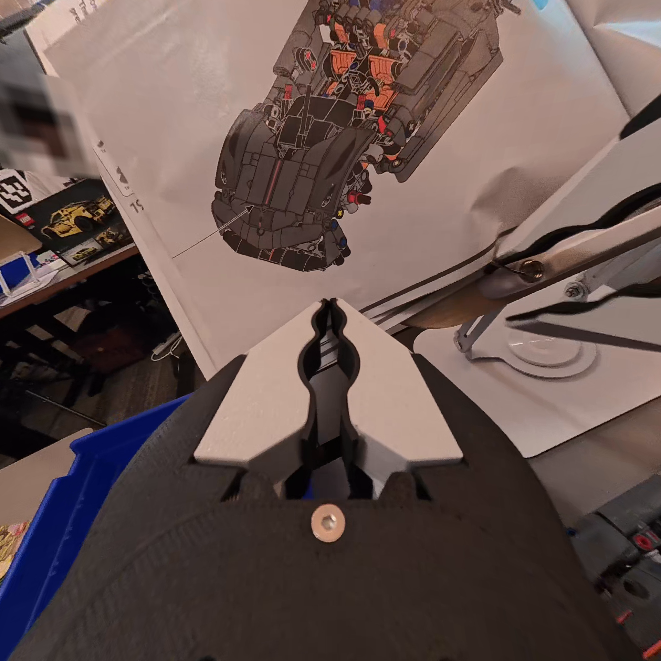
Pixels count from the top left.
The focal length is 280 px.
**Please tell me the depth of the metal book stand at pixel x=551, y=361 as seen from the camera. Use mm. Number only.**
270

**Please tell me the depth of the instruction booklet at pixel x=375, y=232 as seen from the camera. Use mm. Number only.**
144

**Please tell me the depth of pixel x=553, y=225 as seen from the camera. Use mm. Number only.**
106

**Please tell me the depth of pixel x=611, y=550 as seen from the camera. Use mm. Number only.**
140

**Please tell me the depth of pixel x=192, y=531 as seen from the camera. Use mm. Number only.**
48

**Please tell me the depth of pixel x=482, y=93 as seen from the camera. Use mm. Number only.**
137

